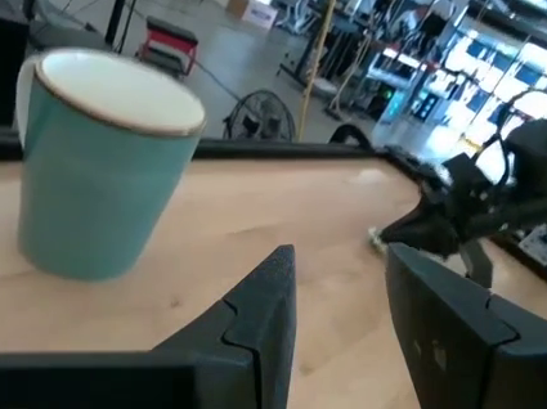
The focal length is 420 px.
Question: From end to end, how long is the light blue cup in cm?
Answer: 14.4 cm

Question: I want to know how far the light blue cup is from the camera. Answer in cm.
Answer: 20.9 cm

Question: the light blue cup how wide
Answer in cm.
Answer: 9.1 cm

